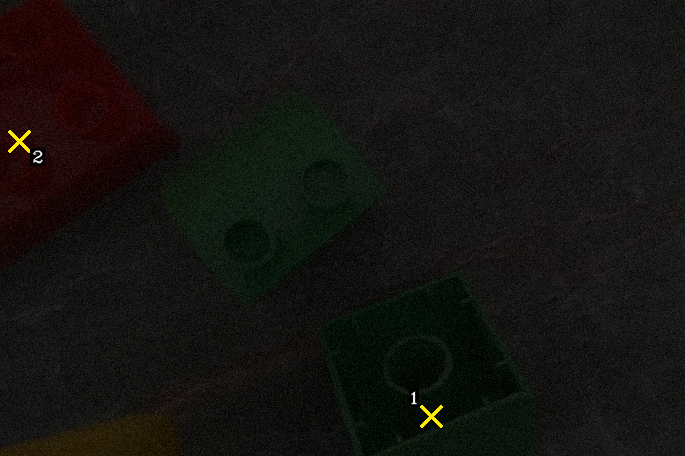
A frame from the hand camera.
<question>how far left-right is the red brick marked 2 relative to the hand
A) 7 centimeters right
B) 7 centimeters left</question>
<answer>B</answer>
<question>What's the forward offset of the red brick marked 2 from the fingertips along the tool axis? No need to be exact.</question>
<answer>3 centimeters</answer>
